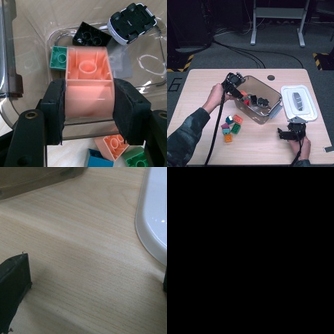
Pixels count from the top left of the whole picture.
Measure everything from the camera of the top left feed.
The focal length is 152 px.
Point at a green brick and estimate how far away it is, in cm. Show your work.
Position in the image: (58, 57)
Endpoints: (57, 69), (59, 47)
Size in the image = √((59 − 57)² + (69 − 47)²) = 22 px
Physical size ≈ 3.2 cm
Depth = focal length × physical size / size in the image = 152 × 3.2 / 22 = 22.1 cm
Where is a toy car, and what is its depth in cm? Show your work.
Position in the image: (133, 23)
Endpoints: (122, 10), (139, 35)
Size in the image = √((139 − 122)² + (35 − 10)²) = 30 px
Physical size ≈ 4.1 cm
Depth = focal length × physical size / size in the image = 152 × 4.1 / 30 = 20.8 cm
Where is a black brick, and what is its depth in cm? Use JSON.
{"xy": [92, 35], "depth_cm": 21.7}
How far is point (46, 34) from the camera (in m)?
0.243
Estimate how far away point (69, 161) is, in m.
0.222
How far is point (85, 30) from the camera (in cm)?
21.8
